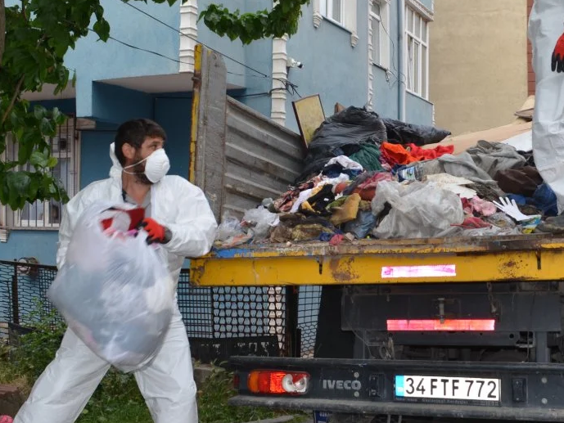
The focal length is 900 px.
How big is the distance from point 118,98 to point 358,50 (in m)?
5.06

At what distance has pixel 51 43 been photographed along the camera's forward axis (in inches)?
189

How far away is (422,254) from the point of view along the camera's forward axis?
429cm

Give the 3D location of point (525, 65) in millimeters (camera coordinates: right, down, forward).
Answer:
(7241, -4348, 26345)

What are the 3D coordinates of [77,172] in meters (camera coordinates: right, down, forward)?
(-2.85, -0.55, 12.85)

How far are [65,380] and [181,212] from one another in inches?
37.0

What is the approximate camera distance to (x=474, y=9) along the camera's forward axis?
26.7 metres

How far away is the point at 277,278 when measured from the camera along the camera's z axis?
4.63 m

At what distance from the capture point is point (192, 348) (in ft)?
24.6

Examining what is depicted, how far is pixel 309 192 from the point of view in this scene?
5530 mm

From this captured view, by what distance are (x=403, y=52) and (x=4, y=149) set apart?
1437cm

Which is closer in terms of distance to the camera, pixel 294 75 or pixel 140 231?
pixel 140 231

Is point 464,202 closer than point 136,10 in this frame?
Yes

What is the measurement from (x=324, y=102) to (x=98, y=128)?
3.60 meters

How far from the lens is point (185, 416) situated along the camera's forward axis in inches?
168

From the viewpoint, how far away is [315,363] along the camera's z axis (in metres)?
4.63

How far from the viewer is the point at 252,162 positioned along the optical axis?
5.75 m

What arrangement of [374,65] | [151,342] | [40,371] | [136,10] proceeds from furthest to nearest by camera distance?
1. [374,65]
2. [136,10]
3. [40,371]
4. [151,342]

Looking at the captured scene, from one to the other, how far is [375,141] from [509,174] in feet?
5.09

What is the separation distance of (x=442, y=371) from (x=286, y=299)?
7.56ft

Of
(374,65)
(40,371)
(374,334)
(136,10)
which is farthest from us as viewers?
(374,65)

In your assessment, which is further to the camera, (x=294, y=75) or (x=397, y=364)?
(x=294, y=75)

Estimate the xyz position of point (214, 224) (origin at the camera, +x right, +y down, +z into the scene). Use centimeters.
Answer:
(-32, 6, 442)
